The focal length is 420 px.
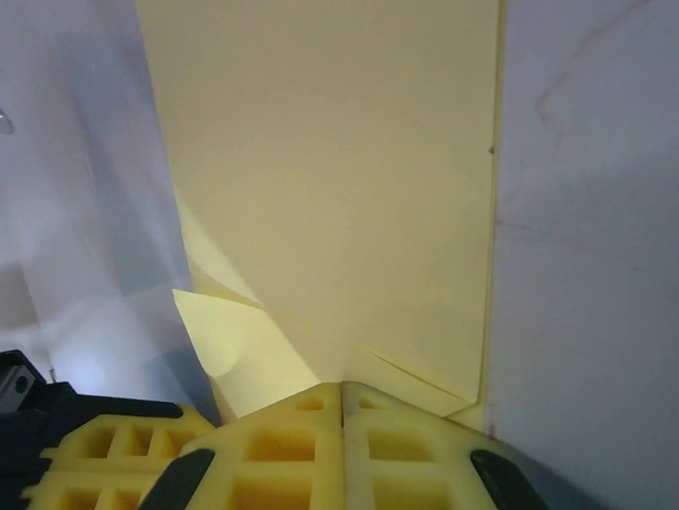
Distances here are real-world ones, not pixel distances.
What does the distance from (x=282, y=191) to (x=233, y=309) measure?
0.159 feet

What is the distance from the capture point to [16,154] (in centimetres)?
35.7

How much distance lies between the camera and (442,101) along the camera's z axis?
0.197 ft

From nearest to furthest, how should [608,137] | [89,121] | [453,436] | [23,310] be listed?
1. [608,137]
2. [453,436]
3. [89,121]
4. [23,310]

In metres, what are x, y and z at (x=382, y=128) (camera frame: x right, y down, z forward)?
(0.008, -0.021, 0.069)

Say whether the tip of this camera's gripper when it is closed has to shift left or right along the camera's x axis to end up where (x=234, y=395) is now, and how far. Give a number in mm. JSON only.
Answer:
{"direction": "left", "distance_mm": 37}

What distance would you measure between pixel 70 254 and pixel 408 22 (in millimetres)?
307

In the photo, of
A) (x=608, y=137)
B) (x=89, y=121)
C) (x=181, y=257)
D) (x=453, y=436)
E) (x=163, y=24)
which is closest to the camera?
(x=608, y=137)

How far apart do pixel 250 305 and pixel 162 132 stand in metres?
0.06

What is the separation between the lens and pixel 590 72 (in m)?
0.05

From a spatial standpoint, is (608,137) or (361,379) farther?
(361,379)

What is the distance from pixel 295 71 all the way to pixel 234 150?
1.19 inches

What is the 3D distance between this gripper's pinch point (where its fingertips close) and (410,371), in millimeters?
23

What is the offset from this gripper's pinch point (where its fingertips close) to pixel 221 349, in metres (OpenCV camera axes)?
(-0.041, -0.002, 0.047)

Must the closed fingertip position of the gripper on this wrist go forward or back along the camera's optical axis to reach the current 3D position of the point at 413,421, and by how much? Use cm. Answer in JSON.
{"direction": "back", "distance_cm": 2.1}

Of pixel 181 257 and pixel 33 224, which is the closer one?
pixel 181 257

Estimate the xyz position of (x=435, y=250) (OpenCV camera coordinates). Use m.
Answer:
(0.016, -0.001, 0.068)

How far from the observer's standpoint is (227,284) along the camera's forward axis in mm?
125

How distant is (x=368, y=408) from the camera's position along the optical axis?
80 millimetres

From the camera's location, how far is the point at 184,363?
0.17 m

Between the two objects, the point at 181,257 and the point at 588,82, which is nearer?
the point at 588,82

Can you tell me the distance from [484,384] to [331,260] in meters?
0.04

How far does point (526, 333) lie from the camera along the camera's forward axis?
0.06 m

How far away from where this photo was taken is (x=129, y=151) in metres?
0.16

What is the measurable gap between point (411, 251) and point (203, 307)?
95mm

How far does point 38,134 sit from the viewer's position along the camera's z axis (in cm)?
27.1

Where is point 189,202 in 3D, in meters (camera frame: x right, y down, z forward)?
(-0.046, -0.016, 0.130)
